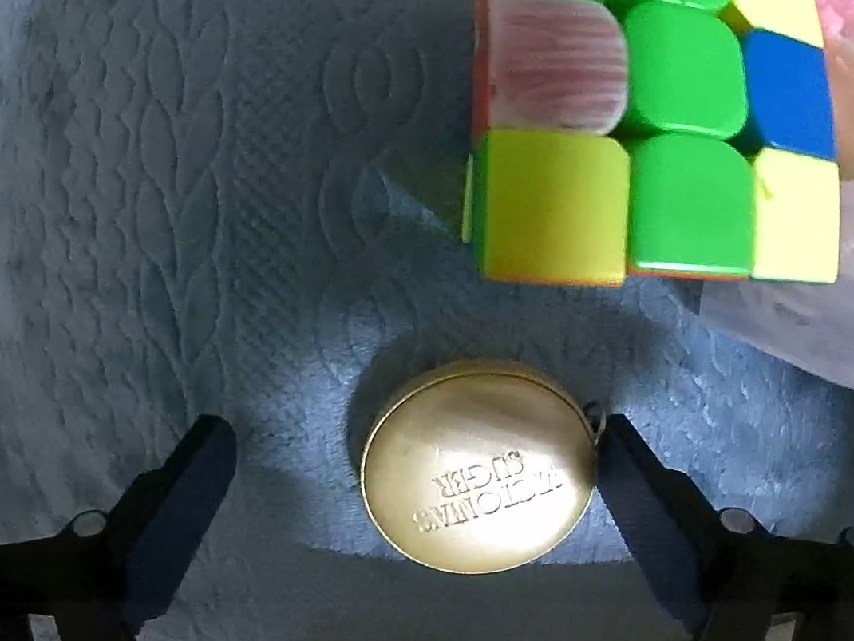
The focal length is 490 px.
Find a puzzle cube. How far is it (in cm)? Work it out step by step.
Position in the image: (550, 194)
Endpoints: (546, 283), (554, 132)
Apparent span = √((554 − 546)² + (283 − 132)²) = 151 px
Physical span ≈ 1.6 cm
Depth = focal length × physical span ÷ apparent span = 490 × 1.6 ÷ 151 = 5.2 cm
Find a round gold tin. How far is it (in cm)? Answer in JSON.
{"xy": [479, 464], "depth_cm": 9.6}
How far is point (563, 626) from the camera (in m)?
0.111
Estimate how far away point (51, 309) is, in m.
0.113
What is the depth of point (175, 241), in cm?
10.7
